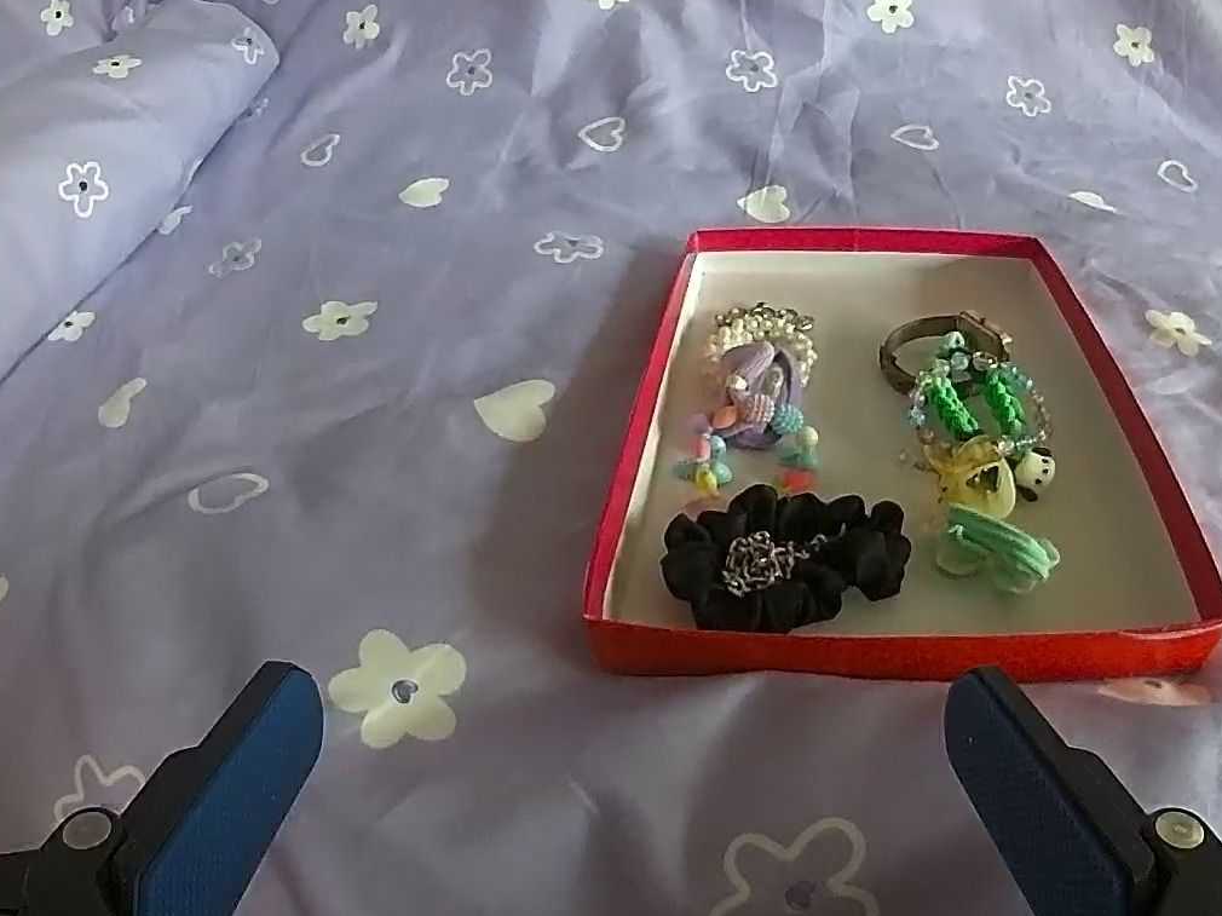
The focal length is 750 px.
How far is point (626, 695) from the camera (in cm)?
21.4
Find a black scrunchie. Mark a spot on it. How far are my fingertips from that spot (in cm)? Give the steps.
Where the fingertips would meet: at (631, 651), depth ≈ 13.1 cm
Black scrunchie: at (819, 548), depth ≈ 24.4 cm
Ahead = object depth − fingertip depth = 24.4 − 13.1 = 11.3 cm
Right of the fingertips ≈ 6.3 cm
Down from the fingertips ≈ -0.4 cm
Distance = √(ahead² + right² + down²) = √(11.3² + 6.3² + (-0.4)²) = 12.9 cm
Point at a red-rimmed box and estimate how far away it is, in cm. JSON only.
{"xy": [1135, 598], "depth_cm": 21.7}
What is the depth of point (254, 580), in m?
0.26
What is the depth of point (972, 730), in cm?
9.8
